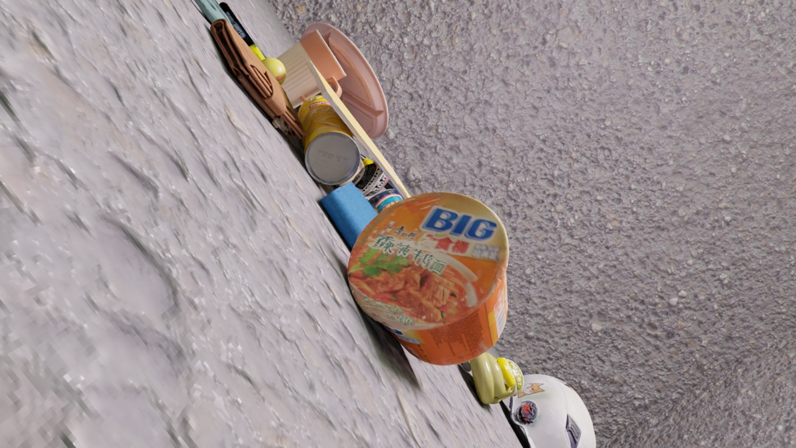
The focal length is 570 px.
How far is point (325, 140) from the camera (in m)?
0.754
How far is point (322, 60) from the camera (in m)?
0.863
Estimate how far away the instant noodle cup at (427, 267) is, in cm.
55.7
